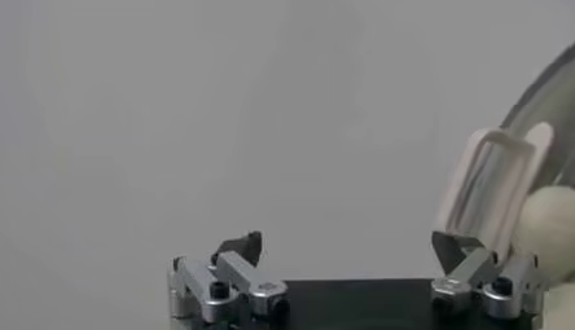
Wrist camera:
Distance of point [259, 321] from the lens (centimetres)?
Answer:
15.7
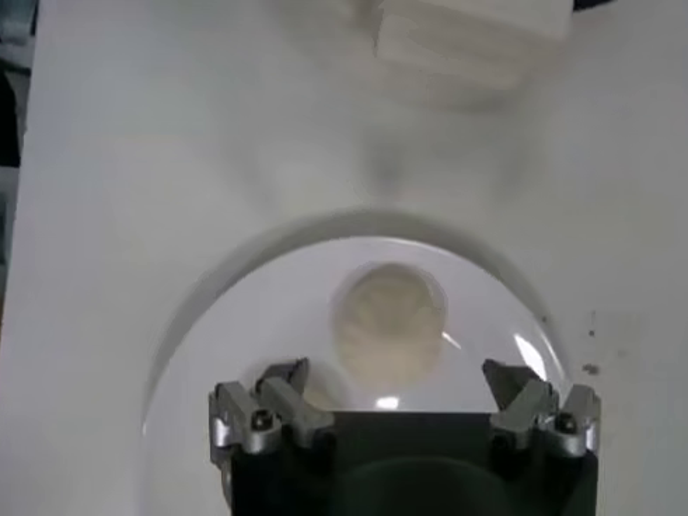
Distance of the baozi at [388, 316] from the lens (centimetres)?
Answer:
34.2
